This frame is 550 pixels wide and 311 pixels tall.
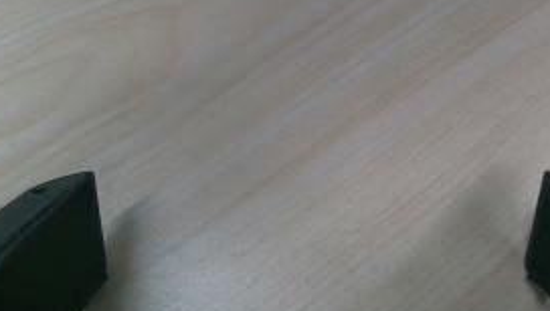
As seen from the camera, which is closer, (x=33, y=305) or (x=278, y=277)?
(x=33, y=305)

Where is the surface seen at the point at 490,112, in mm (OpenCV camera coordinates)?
(60, -12, 122)

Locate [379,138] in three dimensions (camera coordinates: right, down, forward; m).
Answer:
(0.028, -0.005, 0.118)

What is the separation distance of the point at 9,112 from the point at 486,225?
0.425ft

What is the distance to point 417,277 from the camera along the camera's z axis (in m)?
0.102

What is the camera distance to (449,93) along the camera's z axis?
0.125 metres

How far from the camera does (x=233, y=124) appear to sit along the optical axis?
0.393ft

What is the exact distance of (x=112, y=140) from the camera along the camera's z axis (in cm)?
11.7

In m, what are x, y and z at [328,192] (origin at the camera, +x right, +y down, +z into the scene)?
(0.013, 0.009, 0.111)

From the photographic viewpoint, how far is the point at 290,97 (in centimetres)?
12.4

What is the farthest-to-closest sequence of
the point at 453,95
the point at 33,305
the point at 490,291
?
the point at 453,95 → the point at 490,291 → the point at 33,305

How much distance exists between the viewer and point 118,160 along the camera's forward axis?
0.114 meters

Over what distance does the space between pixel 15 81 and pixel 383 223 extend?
0.359ft

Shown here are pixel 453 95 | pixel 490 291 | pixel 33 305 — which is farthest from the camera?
pixel 453 95

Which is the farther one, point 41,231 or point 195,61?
point 195,61

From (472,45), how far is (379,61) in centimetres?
2.9

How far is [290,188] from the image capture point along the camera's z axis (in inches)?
4.38

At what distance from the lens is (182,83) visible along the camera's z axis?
0.412ft

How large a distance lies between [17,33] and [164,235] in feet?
0.269

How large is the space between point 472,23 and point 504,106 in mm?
31

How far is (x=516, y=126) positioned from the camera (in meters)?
0.120
